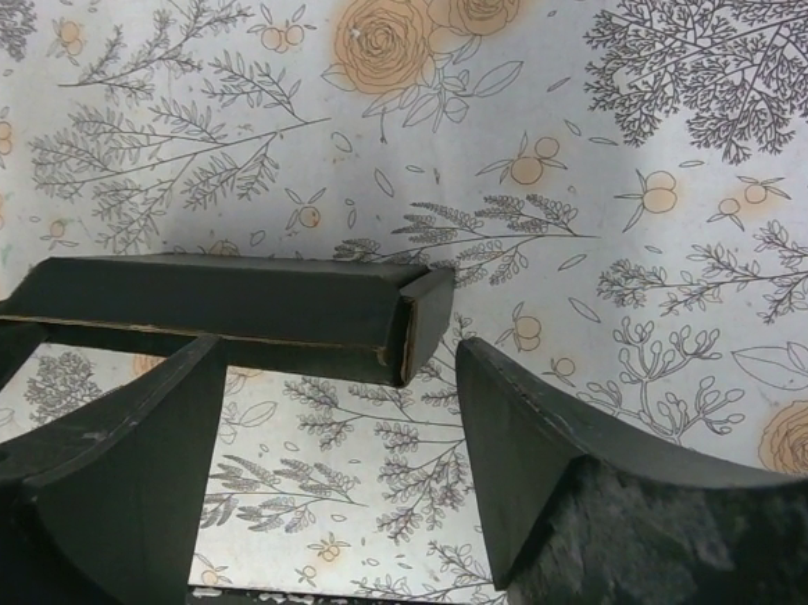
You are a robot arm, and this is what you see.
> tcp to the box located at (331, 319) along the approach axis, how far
About 1.1 centimetres, forward only.
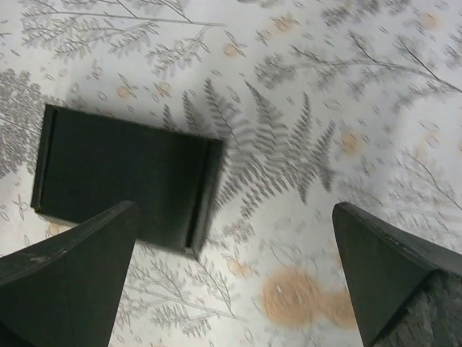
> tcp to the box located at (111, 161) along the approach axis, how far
About 7.6 centimetres, forward only.
